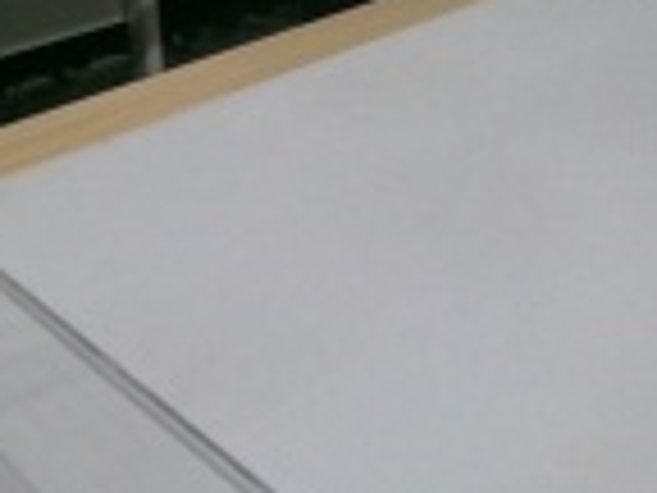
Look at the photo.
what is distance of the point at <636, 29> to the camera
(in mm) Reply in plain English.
It's about 634 mm away.
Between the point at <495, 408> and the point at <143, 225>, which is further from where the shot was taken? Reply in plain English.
The point at <143, 225> is the farther one.
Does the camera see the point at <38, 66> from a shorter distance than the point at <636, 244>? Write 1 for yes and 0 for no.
0
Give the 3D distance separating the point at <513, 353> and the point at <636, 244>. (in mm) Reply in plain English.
Best guess: 96 mm.
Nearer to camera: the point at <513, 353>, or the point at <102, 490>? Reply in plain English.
The nearer one is the point at <102, 490>.
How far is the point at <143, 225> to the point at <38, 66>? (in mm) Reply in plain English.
They're about 1957 mm apart.
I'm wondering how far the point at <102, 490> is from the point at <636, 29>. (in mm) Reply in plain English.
About 475 mm apart.
